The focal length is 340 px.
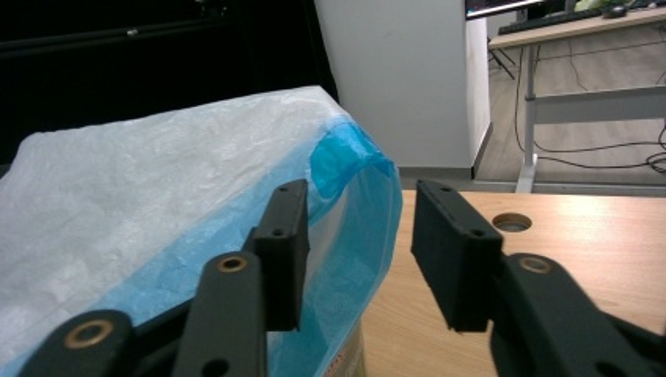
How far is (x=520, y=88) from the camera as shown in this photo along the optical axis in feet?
10.233

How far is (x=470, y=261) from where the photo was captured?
7.6 cm

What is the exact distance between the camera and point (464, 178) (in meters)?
1.869

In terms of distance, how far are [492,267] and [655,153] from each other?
2.260 metres

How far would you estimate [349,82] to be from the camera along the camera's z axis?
76.09 inches

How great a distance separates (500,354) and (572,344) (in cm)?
2.1

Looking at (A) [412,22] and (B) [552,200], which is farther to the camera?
(A) [412,22]

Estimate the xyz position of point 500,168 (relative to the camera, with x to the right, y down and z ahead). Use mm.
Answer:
(927, -105, 1877)

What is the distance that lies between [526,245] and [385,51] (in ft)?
5.093

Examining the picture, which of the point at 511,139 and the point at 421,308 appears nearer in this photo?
the point at 421,308

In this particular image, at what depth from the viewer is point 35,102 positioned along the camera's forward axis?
96.0 cm

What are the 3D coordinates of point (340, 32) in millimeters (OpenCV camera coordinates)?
(42, -834, 1824)

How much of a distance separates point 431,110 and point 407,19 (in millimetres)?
464

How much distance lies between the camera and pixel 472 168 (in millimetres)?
1848

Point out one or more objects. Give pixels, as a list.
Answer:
- blue hem (354,165)

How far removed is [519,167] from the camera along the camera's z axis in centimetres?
185.6

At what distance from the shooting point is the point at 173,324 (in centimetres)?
6.6
